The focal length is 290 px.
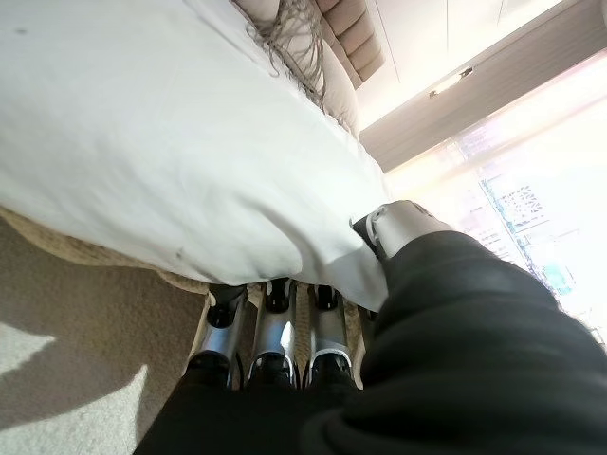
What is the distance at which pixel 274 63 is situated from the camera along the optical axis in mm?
1079

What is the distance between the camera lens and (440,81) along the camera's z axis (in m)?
2.511

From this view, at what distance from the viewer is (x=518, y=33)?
88.65 inches

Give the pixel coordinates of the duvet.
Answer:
(142, 142)

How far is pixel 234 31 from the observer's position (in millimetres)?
834
